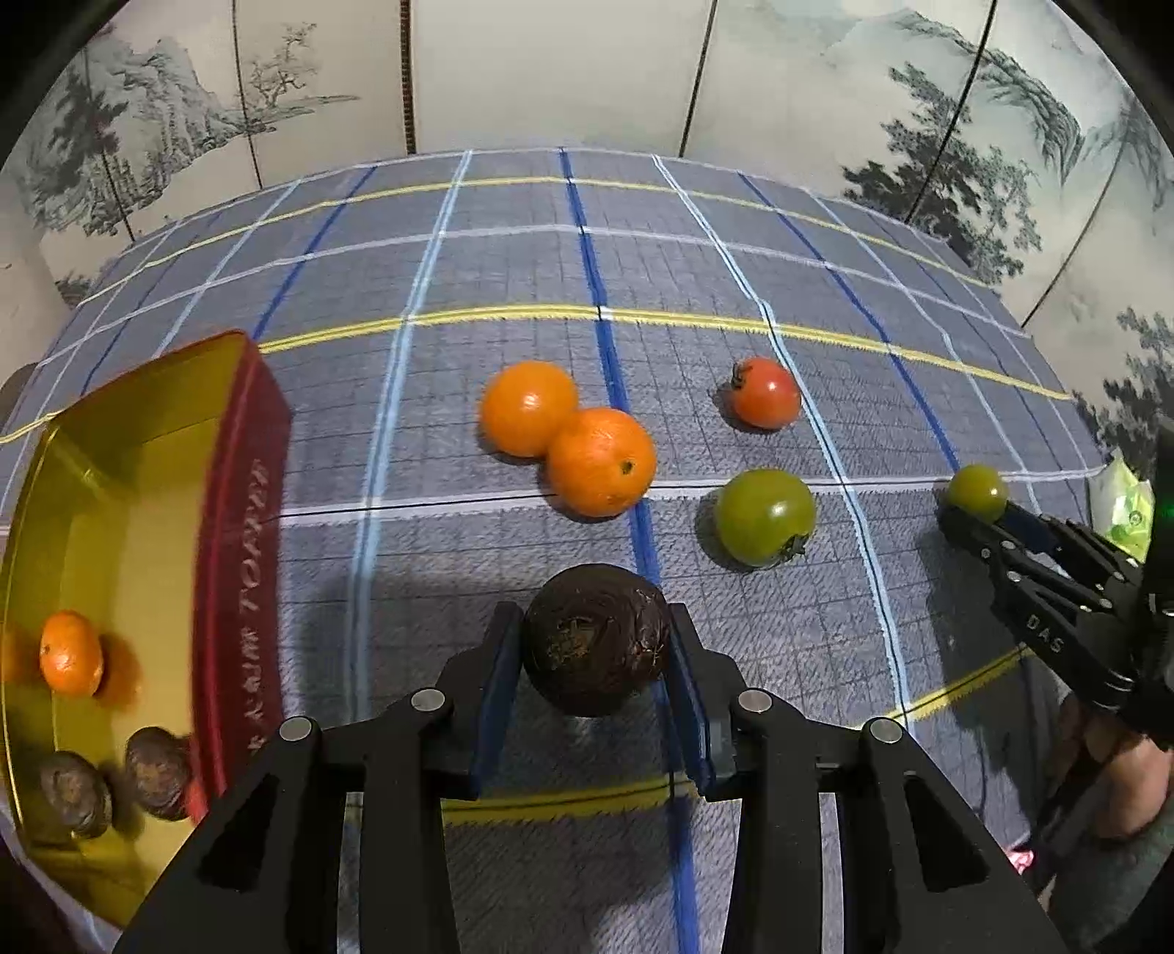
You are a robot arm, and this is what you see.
Of the red tomato and the orange near column 601, row 461, the camera is closer to the orange.
A grasp on the orange near column 601, row 461 requires a jaw opening of about 3.5 cm.
The real-world distance between the red tomato near column 764, row 392 and the dark wrinkled fruit near column 596, row 624 is approximately 13.0 cm.
The camera is separated from the dark wrinkled fruit near column 596, row 624 by 10.2 cm.
